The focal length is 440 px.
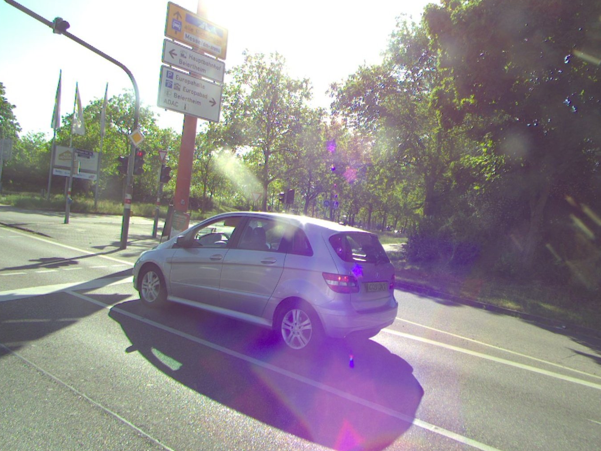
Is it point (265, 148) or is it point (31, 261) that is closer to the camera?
point (31, 261)

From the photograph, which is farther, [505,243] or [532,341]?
[505,243]

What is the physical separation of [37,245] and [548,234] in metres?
16.4

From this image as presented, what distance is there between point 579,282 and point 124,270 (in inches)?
464

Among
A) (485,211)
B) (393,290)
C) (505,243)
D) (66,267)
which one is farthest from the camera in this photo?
(485,211)

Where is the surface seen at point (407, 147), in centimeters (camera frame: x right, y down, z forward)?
(679, -472, 2716)

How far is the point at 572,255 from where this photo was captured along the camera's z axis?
41.6 feet

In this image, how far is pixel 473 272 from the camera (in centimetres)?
1459

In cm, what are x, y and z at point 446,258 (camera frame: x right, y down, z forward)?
(559, 121, 1629)

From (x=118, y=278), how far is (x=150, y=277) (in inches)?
103

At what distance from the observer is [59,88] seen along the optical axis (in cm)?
3485

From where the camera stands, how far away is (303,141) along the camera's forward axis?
110 ft

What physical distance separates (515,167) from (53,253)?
12872 millimetres

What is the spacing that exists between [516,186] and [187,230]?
987 cm

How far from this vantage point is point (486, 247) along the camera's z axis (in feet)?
51.5

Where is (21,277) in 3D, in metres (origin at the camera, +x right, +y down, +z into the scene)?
(-4.79, 0.87, 7.99)

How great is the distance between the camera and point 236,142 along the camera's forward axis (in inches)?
1517

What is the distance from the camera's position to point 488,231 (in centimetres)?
1571

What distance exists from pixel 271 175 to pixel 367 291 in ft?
102

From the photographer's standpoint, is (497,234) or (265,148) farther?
(265,148)

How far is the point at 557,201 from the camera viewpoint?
15.6 meters

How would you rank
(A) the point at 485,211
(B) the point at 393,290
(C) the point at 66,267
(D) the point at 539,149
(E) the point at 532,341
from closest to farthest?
(B) the point at 393,290
(E) the point at 532,341
(C) the point at 66,267
(D) the point at 539,149
(A) the point at 485,211

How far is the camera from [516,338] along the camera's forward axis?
7764 mm
